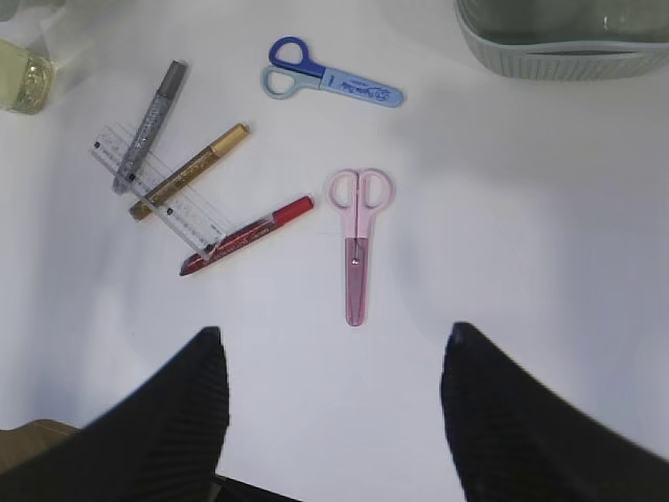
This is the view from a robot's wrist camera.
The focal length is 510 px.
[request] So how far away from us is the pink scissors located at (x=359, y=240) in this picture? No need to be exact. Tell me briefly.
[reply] Roughly 40cm from the viewpoint.
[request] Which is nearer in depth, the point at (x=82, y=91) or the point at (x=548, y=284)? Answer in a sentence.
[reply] It's the point at (x=548, y=284).
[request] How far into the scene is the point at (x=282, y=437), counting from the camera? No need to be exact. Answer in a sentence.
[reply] The camera is 42cm from the point at (x=282, y=437).
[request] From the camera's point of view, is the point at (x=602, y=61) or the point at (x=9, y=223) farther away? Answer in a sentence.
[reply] I'd go with the point at (x=9, y=223).
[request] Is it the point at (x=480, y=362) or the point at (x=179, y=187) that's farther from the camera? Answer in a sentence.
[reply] That's the point at (x=179, y=187).
